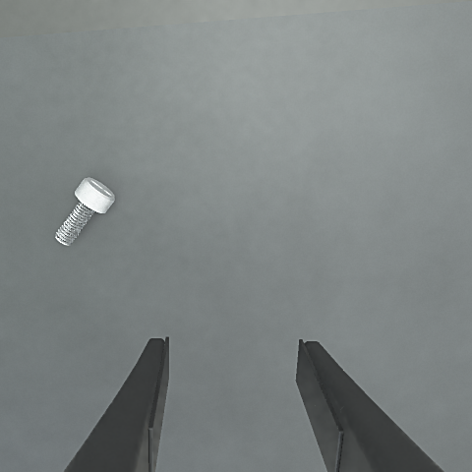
Query: the move, not forward, that aims the claw at the bolt (millimeters)? A rough figure will do. Digits only. Count left and up as positive.
Result: (+78, +25)
Query: the move, not forward, that aims the claw at the spot at pixel column 280, row 77 (millimeters)? A rough figure will do. Digits only. Count left and up as positive.
Result: (-38, +100)
Query: Looking down the gripper's axis, how far ahead of the tips is the bolt (millimeters)? A rough figure will do. Digits only.
Result: 134
Query: How far ahead, along the approach direction, is the spot at pixel column 280, row 77 from the gripper fingers (millimeters)? A rough figure will do. Digits only.
Result: 158
